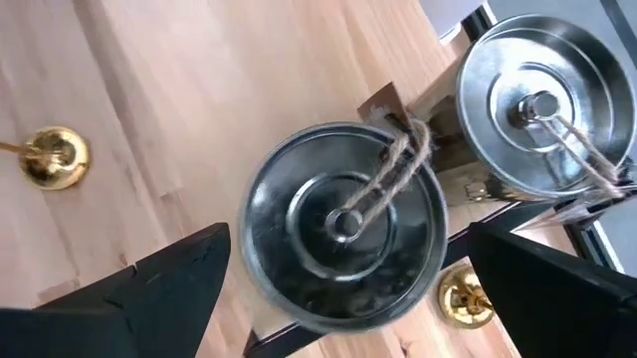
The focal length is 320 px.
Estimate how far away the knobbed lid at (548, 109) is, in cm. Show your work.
True size ≈ 6.4 cm
Edge pixels: (487, 32), (587, 157)
Apparent size = √((587 - 487)² + (157 - 32)²) = 160 px
Distance from the camera = focal length · true size / apparent size = 320 · 6.4 / 160 = 12.8 cm
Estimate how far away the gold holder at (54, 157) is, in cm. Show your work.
True size ≈ 6.2 cm
Edge pixels: (39, 131), (58, 189)
Apparent size = √((58 - 39)² + (189 - 131)²) = 61 px
Distance from the camera = focal length · true size / apparent size = 320 · 6.2 / 61 = 32.5 cm
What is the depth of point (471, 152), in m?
0.126
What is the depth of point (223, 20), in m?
0.213
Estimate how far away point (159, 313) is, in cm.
6.7
